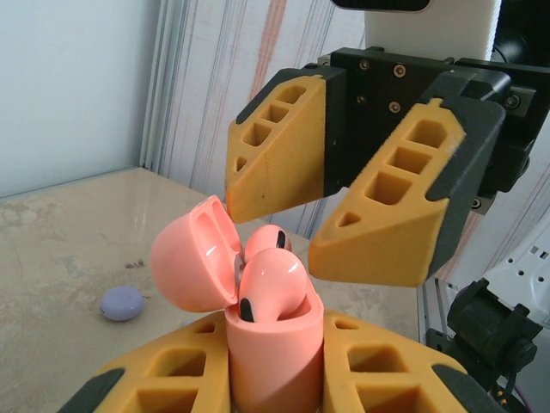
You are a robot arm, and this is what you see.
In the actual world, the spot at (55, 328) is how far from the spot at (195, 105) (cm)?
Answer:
roughly 60.8 cm
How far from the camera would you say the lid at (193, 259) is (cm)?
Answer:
The lid at (193, 259) sits about 6.5 cm away.
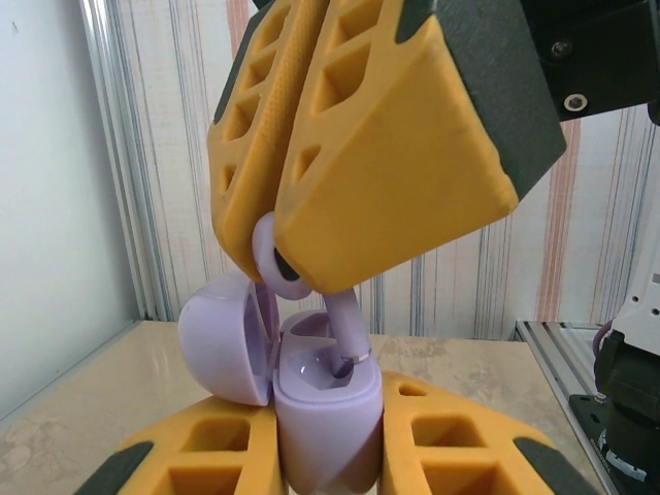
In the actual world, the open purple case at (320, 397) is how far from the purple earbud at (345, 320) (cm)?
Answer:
roughly 1.5 cm
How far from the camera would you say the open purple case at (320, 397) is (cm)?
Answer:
The open purple case at (320, 397) sits about 6.9 cm away.
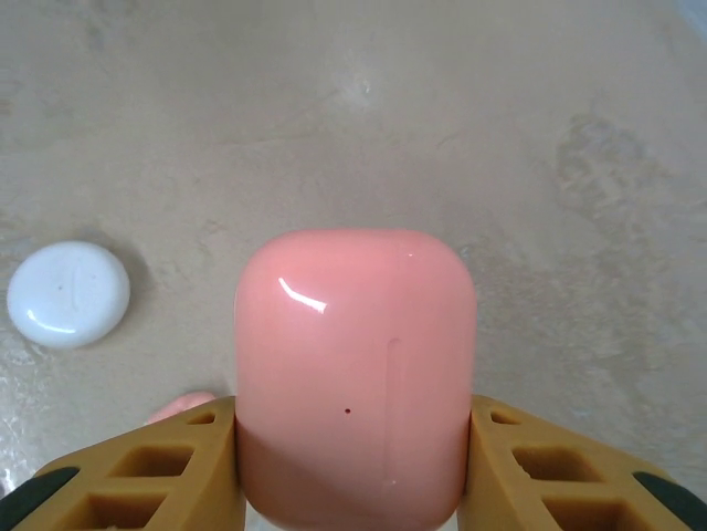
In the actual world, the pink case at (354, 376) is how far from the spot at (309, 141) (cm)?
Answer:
roughly 20.7 cm
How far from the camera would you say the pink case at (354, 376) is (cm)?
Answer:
The pink case at (354, 376) sits about 7.2 cm away.
